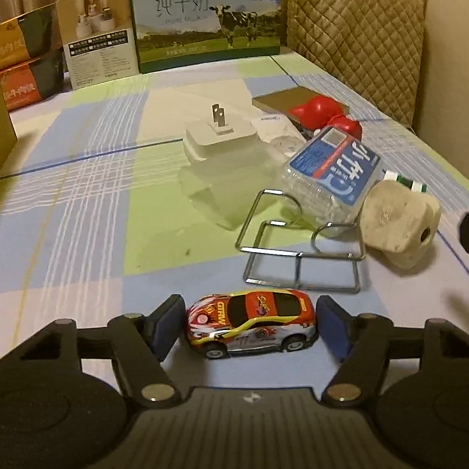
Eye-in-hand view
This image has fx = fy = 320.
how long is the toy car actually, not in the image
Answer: 5.8 centimeters
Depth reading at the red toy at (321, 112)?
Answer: 28.6 centimeters
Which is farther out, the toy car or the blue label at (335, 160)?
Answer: the blue label
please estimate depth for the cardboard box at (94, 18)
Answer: 40.7 centimeters
